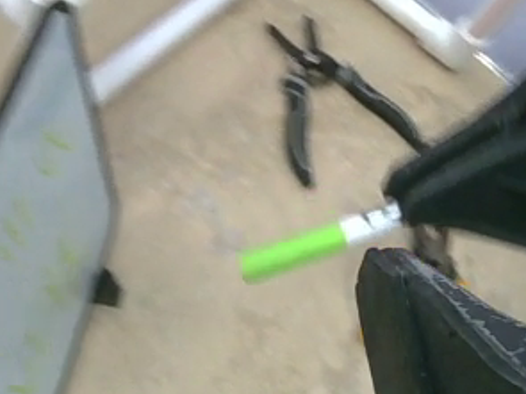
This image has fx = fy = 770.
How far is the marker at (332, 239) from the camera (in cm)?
29.5
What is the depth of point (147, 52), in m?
0.598
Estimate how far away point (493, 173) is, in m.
0.284
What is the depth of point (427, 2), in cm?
82.0
